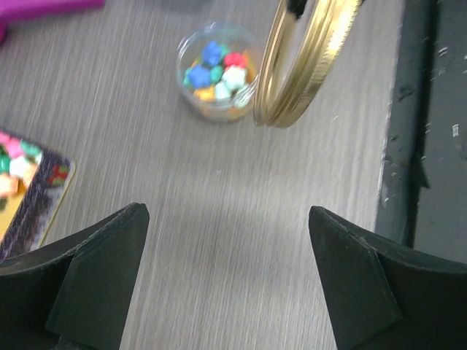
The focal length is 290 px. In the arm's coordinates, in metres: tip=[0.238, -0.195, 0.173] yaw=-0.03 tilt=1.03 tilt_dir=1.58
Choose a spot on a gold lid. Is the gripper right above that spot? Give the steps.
Gold lid: pixel (279, 107)
Where the gripper would land: (239, 216)
Error right in the picture: about 0.023 m
Error up in the picture: about 0.038 m
Picture right, in the arm's axes = (cos(yaw), sin(yaw)) = (cos(-0.03), sin(-0.03)) = (1.000, -0.030)
Picture up, in the arm's axes = (-sin(yaw), cos(yaw)) = (0.030, 1.000)
Move = error right * picture right + error up * picture up = 0.023 * (1.000, -0.030) + 0.038 * (0.030, 1.000) = (0.024, 0.037) m
New position = tip + move = (0.238, -0.195) + (0.024, 0.037) = (0.262, -0.158) m
Length of the move = sqrt(0.024^2 + 0.037^2) = 0.044 m
Lined up (within 0.02 m)? 0.044 >= 0.02, so no
